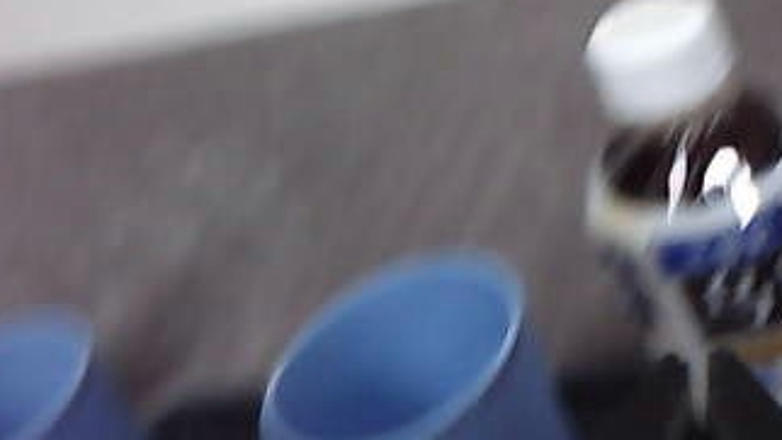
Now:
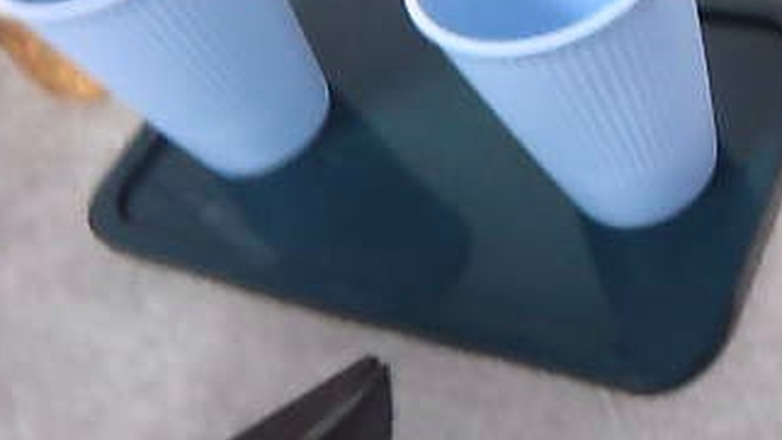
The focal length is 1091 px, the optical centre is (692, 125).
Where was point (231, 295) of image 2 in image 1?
out of view
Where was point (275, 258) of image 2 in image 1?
out of view
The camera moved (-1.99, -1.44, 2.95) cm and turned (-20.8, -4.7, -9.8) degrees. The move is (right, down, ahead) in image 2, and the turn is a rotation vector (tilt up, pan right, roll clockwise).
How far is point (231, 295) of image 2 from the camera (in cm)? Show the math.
In image 1: out of view, so can't triangulate
Estimated depth ≈ 40.3 cm
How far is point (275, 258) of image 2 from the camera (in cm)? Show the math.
In image 1: out of view, so can't triangulate
Estimated depth ≈ 40.5 cm
